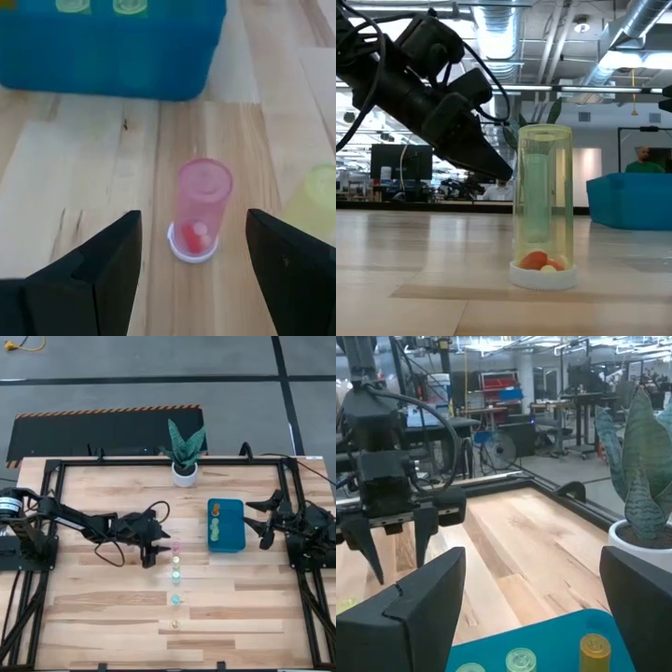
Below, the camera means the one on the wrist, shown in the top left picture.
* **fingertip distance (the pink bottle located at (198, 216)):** 2 centimetres
